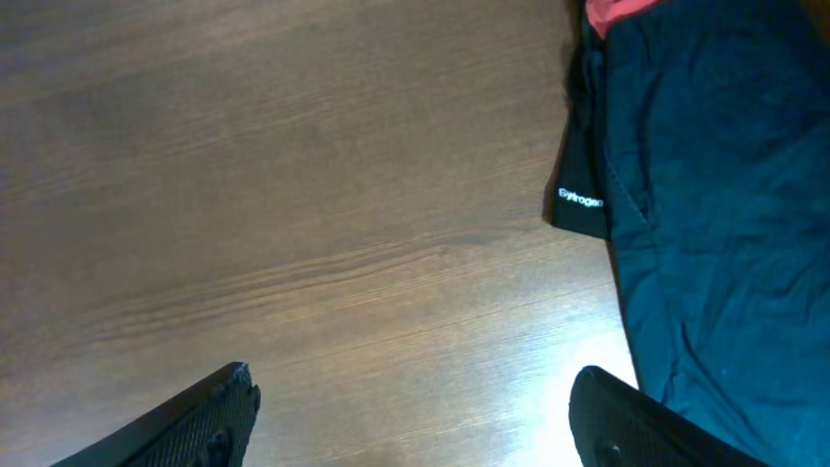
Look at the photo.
- is the navy garment seen at (716, 129) left of the jaws
Write 1 for yes and 0 for no.
- 0
